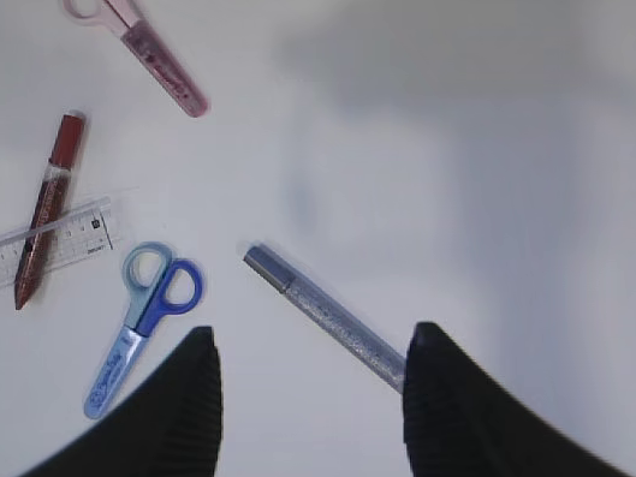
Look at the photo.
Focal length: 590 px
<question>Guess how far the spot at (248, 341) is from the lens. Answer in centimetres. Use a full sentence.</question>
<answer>From the viewpoint of this photo, the spot at (248, 341) is 37 cm away.</answer>
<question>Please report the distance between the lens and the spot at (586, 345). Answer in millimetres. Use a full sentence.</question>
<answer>In camera coordinates, the spot at (586, 345) has a depth of 335 mm.</answer>
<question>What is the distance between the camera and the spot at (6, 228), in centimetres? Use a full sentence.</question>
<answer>Along the camera's viewing axis, the spot at (6, 228) is 40 cm out.</answer>
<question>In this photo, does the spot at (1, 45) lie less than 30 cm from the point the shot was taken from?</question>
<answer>nope</answer>
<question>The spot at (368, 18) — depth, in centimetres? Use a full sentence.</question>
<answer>Seen from the camera, the spot at (368, 18) lies at a depth of 34 cm.</answer>
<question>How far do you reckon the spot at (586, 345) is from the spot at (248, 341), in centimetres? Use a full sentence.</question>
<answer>The straight-line distance between the spot at (586, 345) and the spot at (248, 341) is 20 cm.</answer>
